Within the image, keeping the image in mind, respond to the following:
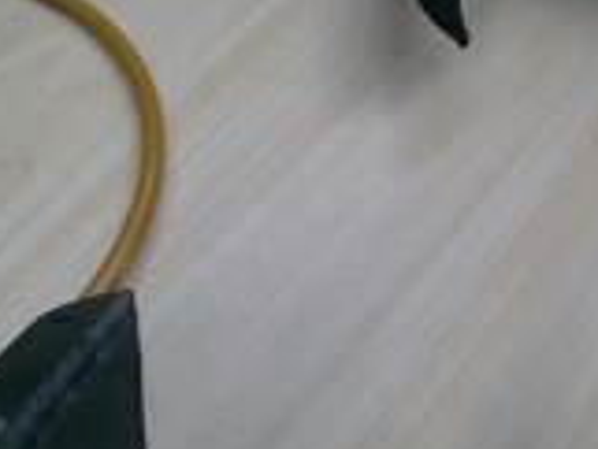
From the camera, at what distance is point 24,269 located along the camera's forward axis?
17.0 centimetres

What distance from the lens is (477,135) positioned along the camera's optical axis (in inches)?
7.68

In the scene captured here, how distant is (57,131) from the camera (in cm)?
19.4

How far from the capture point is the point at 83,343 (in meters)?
0.08

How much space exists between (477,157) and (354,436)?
0.253 ft

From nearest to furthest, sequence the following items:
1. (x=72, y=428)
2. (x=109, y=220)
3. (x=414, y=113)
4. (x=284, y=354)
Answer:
(x=72, y=428)
(x=284, y=354)
(x=109, y=220)
(x=414, y=113)

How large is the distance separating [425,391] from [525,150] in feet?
0.23

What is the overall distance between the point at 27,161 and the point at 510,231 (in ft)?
0.36

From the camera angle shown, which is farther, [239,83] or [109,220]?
[239,83]

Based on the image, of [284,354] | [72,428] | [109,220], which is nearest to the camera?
[72,428]

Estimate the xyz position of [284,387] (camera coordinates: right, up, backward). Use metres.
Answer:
(-0.003, -0.031, -0.153)

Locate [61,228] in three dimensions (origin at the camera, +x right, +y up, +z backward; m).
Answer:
(-0.050, -0.001, -0.176)

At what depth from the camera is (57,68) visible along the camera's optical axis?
207 millimetres

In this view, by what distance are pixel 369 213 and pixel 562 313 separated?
4.7cm

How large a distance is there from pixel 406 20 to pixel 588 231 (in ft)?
0.26

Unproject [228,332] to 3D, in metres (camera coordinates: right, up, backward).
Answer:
(-0.014, -0.022, -0.161)

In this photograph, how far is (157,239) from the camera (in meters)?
0.17

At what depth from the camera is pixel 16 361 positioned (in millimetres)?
80

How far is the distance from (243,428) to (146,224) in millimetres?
51

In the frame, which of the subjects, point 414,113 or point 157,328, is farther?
point 414,113

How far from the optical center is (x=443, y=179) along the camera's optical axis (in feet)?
0.61

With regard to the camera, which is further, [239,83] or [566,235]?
[239,83]

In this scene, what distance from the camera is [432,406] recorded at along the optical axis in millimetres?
150
